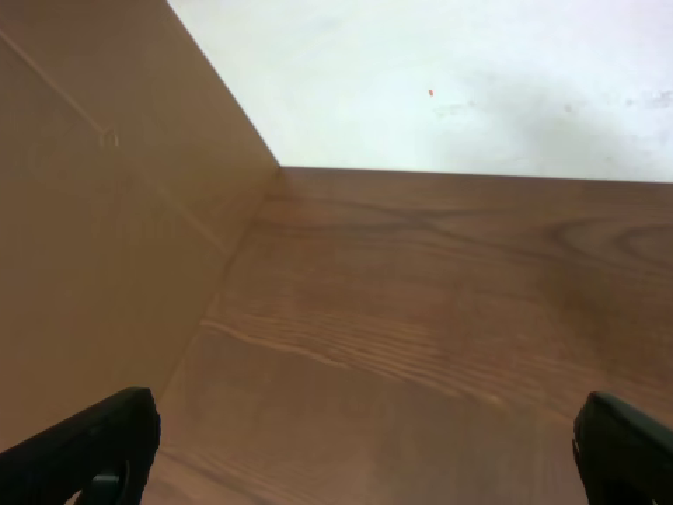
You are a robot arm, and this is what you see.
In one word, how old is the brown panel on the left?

unknown

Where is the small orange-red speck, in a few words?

on the white surface

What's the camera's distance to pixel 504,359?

56.1 cm.

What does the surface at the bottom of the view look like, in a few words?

brown wood with visible grain

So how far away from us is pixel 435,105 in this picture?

64.6 cm.

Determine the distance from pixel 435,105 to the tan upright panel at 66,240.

52.6 cm.

